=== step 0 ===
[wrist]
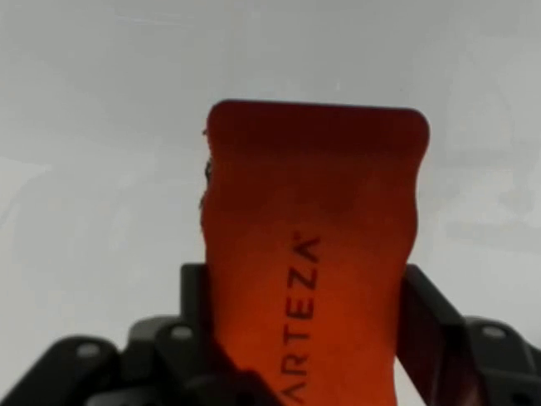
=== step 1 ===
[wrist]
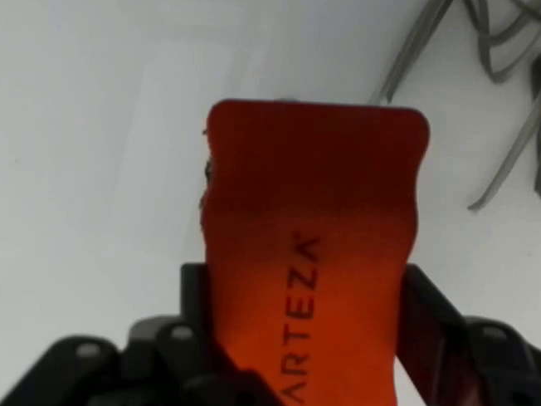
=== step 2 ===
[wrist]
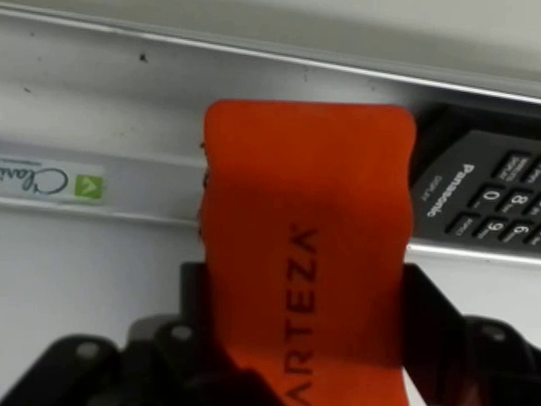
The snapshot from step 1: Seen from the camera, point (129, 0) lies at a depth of 0.244 m.
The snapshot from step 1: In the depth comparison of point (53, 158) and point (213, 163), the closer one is point (213, 163).
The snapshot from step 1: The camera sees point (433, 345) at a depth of 0.140 m.
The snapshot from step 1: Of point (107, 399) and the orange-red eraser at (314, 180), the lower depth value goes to point (107, 399).
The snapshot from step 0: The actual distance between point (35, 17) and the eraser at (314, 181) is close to 0.186 m.
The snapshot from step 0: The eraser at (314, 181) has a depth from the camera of 0.149 m.
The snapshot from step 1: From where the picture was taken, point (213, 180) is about 0.149 m away.
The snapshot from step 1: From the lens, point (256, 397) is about 0.096 m away.
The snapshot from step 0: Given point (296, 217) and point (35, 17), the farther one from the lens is point (35, 17).
